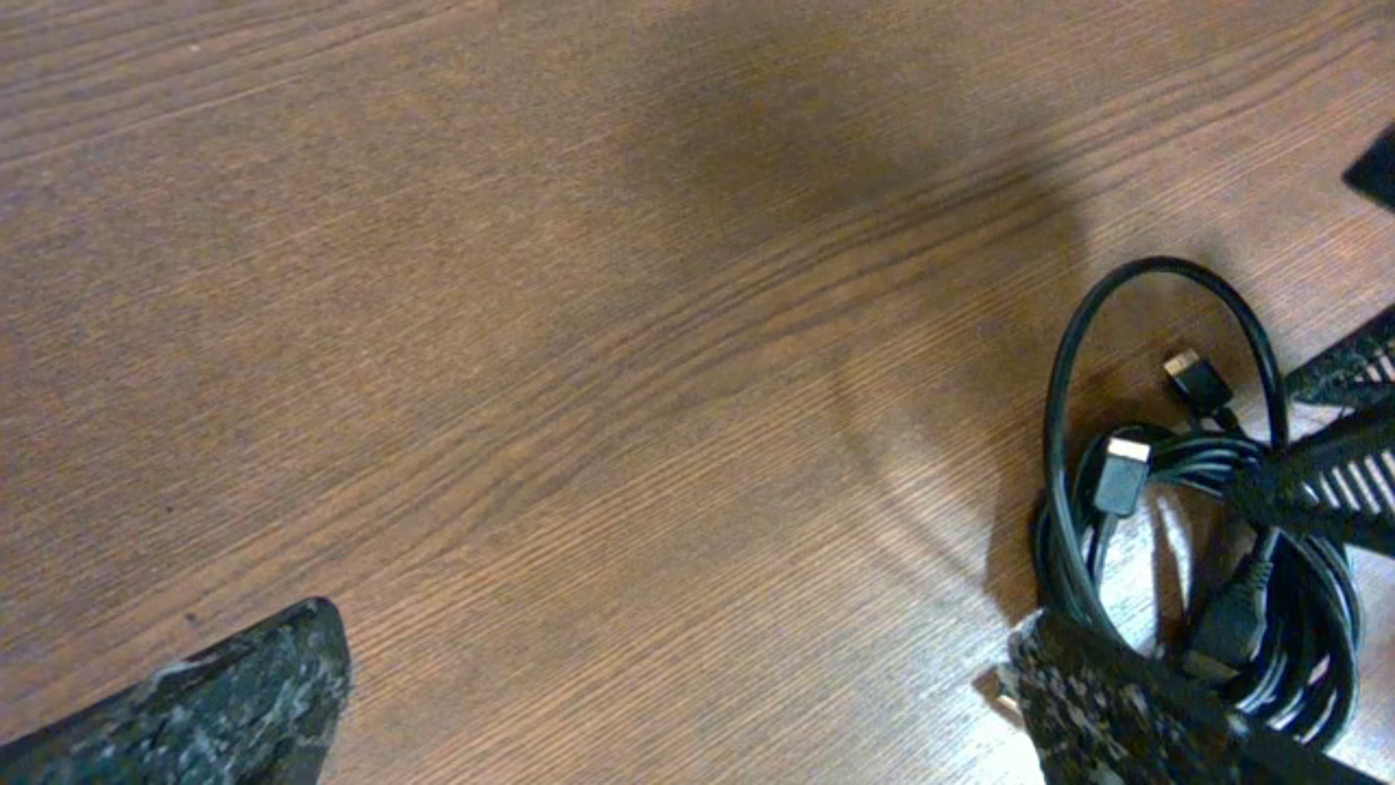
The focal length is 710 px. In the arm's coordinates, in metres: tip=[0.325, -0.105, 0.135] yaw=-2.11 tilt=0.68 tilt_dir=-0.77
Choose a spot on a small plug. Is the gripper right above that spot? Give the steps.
Small plug: at (1121, 482)
Where the gripper would land: (616, 583)
Offset right in the image ≈ 0.174 m
Offset up in the image ≈ 0.034 m
Image right, in the arm's axes = (cos(yaw), sin(yaw)) = (cos(-2.11), sin(-2.11)) = (-0.513, -0.858)
Image up, in the arm's axes = (-sin(yaw), cos(yaw)) = (0.858, -0.513)
Move = offset right × image right + offset up × image up = 0.174 × (-0.513, -0.858) + 0.034 × (0.858, -0.513) = (-0.060, -0.167) m
Target = tip + move = (0.325, -0.105) + (-0.060, -0.167) = (0.265, -0.272) m
Length of the move = √((-0.060)² + (-0.167)²) = 0.177 m
Lined up (within 0.02 m)? 0.177 ≥ 0.02, so no
